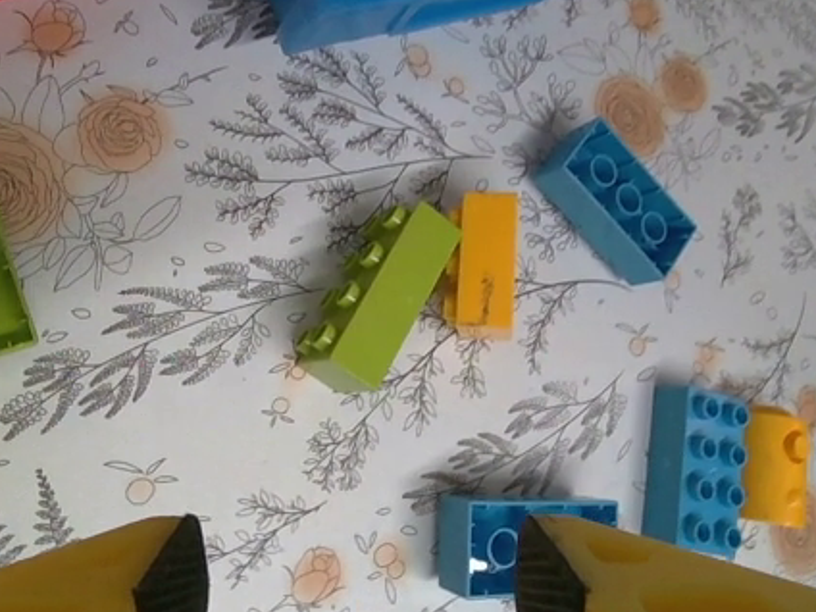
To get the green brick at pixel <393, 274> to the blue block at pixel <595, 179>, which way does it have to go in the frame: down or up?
Up
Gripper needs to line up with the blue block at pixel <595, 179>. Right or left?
Right
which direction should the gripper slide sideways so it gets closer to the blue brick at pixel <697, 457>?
Right
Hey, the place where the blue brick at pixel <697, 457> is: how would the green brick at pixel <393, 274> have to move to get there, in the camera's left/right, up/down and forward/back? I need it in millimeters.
Right by 123 millimeters; down by 72 millimeters; forward by 50 millimeters
